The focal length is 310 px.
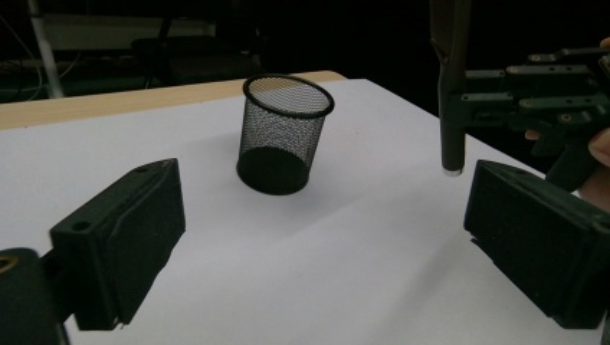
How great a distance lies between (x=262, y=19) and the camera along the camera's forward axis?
1.161 meters

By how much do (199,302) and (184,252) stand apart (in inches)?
1.83

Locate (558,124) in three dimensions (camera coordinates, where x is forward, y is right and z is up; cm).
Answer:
(19.1, 15.8, 2.9)

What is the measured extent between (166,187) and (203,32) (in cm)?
168.9

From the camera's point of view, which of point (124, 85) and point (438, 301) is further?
point (124, 85)

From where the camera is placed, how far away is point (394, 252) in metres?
0.304

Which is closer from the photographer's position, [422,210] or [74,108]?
[422,210]

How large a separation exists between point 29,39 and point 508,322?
1960 mm

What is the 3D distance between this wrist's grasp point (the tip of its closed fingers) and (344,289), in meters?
0.174

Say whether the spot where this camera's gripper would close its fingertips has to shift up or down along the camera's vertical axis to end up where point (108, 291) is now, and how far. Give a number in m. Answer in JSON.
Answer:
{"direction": "down", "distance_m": 0.018}

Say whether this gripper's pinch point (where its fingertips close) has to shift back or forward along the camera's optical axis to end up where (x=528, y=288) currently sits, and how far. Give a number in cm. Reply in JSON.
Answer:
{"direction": "back", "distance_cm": 3.6}

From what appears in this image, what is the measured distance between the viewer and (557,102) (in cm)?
19.8

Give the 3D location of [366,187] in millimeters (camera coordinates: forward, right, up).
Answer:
(378, 76, -19)

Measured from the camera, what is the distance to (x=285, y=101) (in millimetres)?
348

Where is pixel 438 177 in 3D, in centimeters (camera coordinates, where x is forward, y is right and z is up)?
(43.3, 18.8, -0.8)

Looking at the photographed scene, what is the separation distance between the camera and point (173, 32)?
58.42 inches

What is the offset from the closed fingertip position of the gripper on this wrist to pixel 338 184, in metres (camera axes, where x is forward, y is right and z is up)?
(0.259, 0.032, -0.009)

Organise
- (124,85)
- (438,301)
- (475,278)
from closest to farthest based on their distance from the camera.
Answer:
1. (438,301)
2. (475,278)
3. (124,85)

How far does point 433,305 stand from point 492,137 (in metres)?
1.089

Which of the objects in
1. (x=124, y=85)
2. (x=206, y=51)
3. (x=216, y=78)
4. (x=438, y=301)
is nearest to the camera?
(x=438, y=301)

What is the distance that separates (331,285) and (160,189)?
20.7 centimetres

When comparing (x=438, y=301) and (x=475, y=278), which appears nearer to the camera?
(x=438, y=301)

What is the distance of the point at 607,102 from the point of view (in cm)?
19.2

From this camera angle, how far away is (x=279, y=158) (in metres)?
0.304

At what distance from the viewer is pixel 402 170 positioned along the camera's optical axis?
0.428 m

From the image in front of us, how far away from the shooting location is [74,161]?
1.002ft
